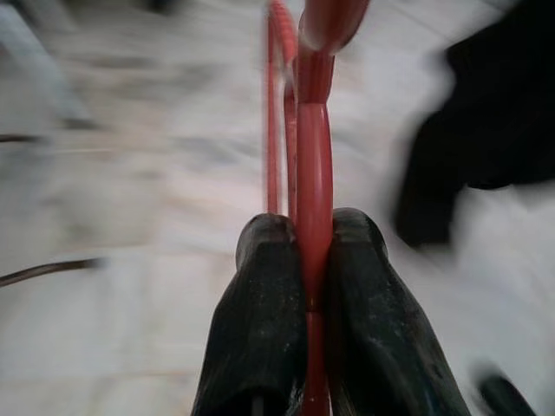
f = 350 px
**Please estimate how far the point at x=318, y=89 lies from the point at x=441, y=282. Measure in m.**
As the crow flies, the point at x=318, y=89 to the point at x=441, y=282 is 0.834 metres.

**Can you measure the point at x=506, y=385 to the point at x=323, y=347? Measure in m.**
As the crow flies, the point at x=506, y=385 to the point at x=323, y=347 is 0.852 metres.

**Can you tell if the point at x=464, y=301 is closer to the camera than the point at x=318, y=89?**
no

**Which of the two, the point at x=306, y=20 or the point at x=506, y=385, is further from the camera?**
Of the two, the point at x=306, y=20 and the point at x=506, y=385, the farther is the point at x=506, y=385.

